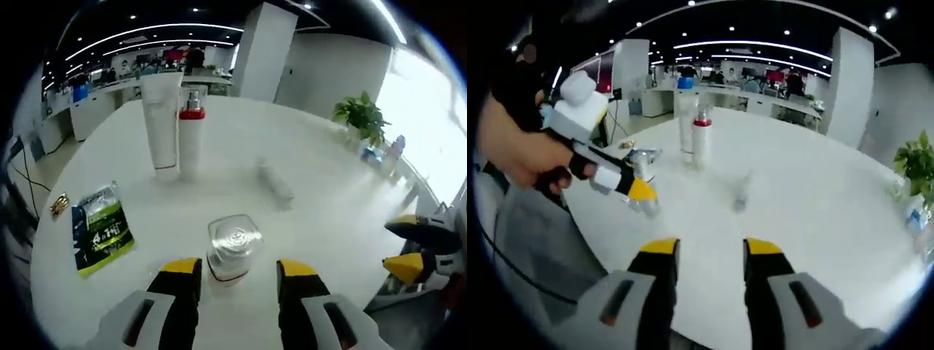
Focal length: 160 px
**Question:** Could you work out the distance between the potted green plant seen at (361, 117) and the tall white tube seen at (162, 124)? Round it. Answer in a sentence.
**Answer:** It comes to 0.97m.

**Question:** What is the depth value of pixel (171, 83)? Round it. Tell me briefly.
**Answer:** 0.15m.

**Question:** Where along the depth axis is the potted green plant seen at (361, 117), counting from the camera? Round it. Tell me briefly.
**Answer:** Somewhere near 0.61m.

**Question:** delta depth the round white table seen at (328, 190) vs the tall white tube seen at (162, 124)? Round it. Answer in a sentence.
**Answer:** The round white table seen at (328, 190) is farther by 0.16m.

